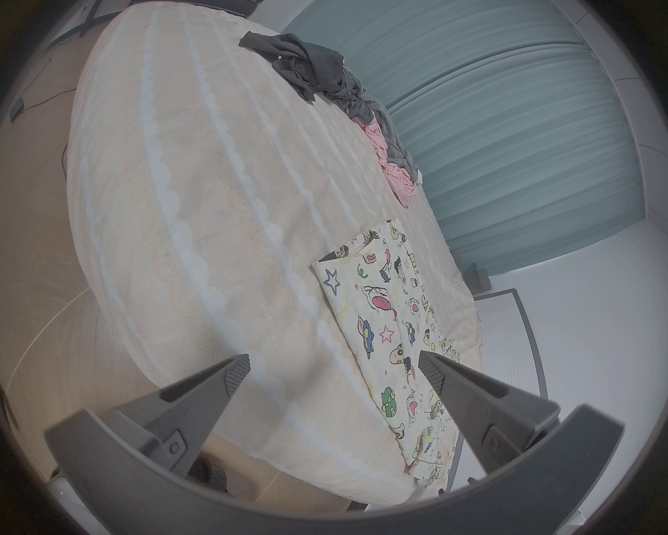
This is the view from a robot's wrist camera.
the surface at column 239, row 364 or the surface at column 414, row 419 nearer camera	the surface at column 239, row 364
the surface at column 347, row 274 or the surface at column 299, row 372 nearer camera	the surface at column 299, row 372
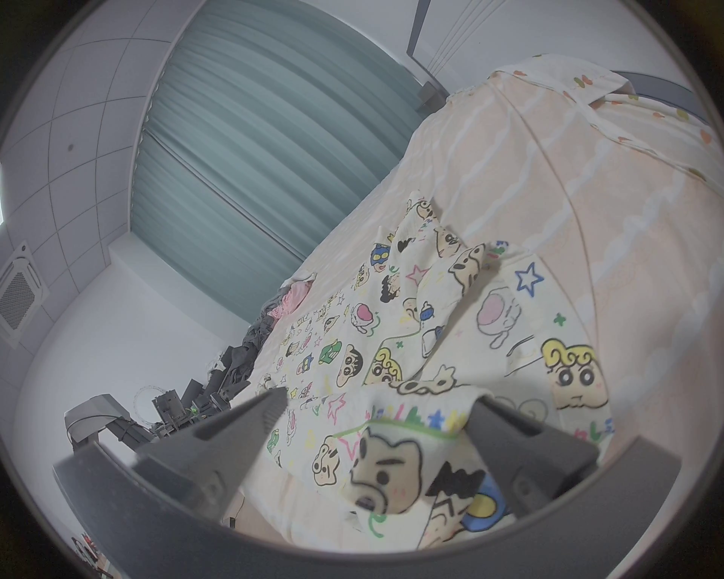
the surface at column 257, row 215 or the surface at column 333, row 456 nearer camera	the surface at column 333, row 456
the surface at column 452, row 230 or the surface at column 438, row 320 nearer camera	the surface at column 438, row 320
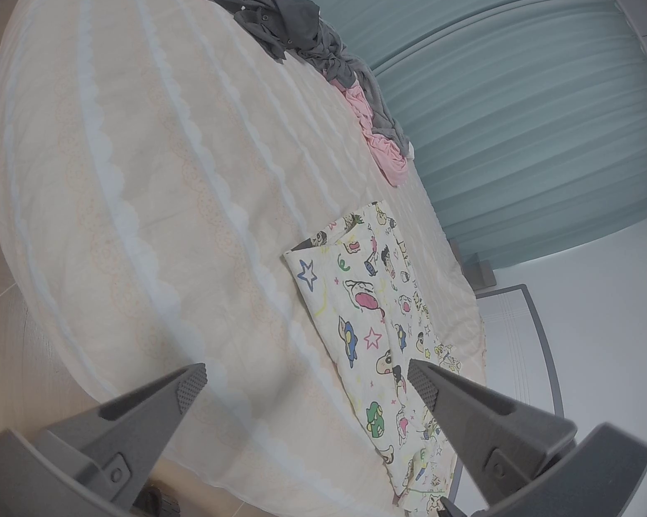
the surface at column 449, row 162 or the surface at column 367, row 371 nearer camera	the surface at column 367, row 371
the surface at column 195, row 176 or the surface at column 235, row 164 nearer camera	the surface at column 195, row 176
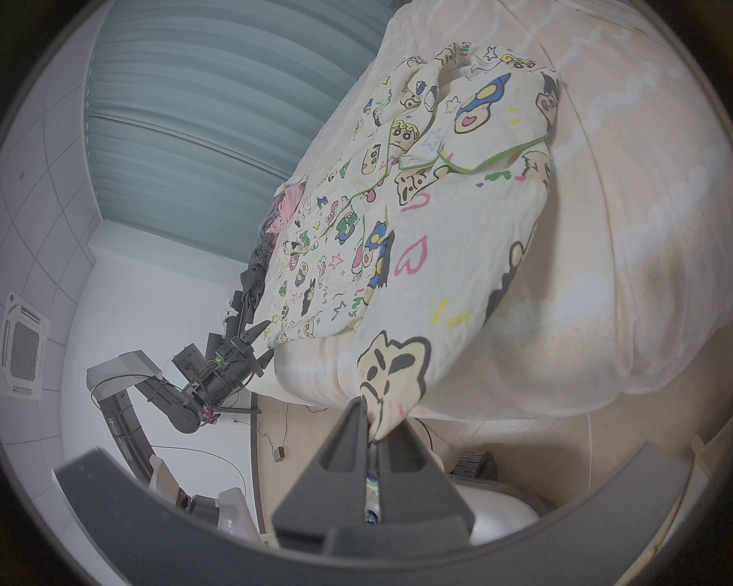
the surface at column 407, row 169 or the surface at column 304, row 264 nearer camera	the surface at column 407, row 169
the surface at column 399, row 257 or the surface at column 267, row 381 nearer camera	the surface at column 399, row 257
